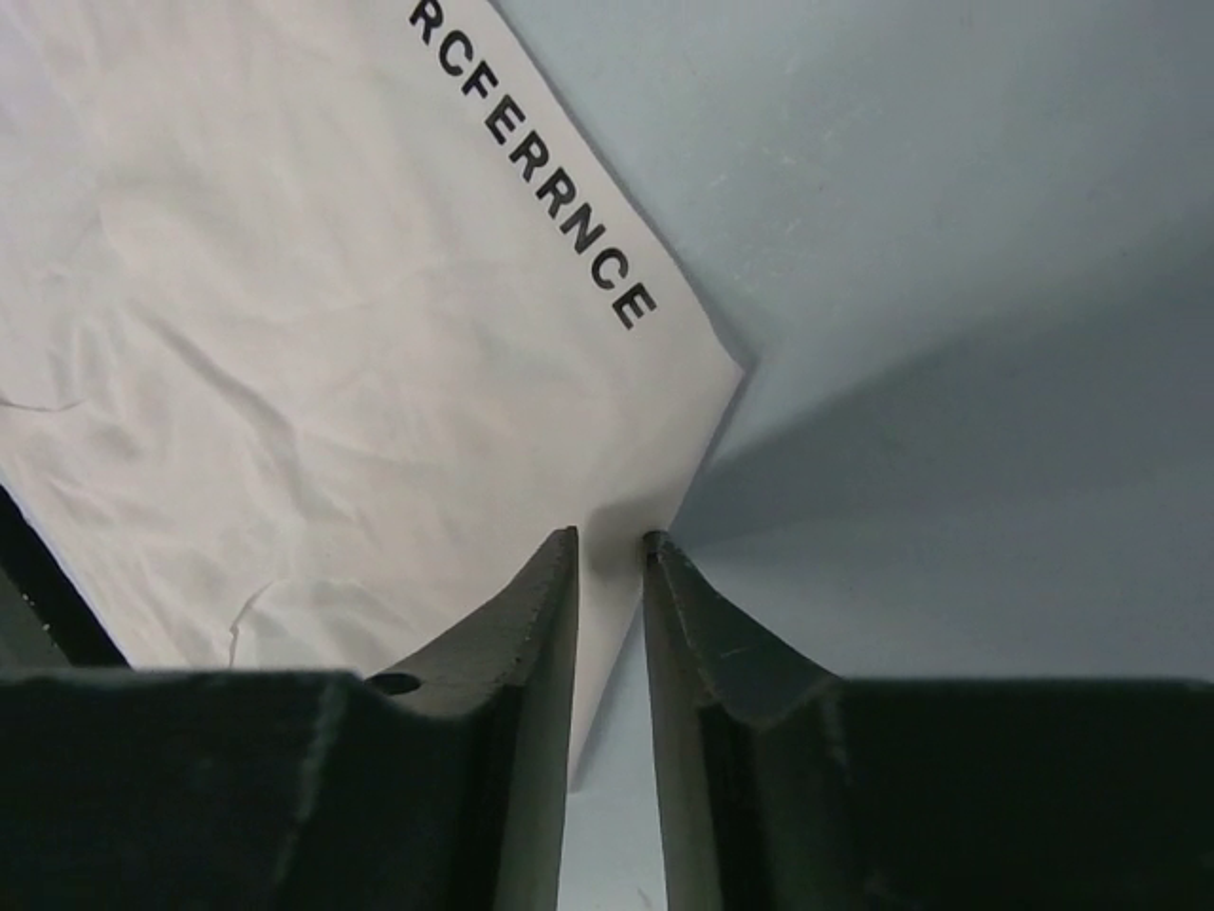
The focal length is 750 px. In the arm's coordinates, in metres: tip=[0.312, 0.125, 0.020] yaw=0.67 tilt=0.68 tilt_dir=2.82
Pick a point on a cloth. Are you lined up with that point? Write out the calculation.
Cloth: pixel (348, 333)
Going straight down, the gripper lands at: (624, 516)
Gap right in the image ≈ -0.070 m
Gap up in the image ≈ 0.034 m
Image right, in the arm's axes = (cos(yaw), sin(yaw)) = (cos(0.67), sin(0.67)) = (0.784, 0.621)
Image up, in the arm's axes = (-sin(yaw), cos(yaw)) = (-0.621, 0.784)
Move = gap right × image right + gap up × image up = -0.070 × (0.784, 0.621) + 0.034 × (-0.621, 0.784) = (-0.076, -0.017) m
Target = tip + move = (0.312, 0.125) + (-0.076, -0.017) = (0.236, 0.108) m
Distance to move = √((-0.076)² + (-0.017)²) = 0.078 m
Lined up (within 0.02 m)? 0.078 ≥ 0.02, so no
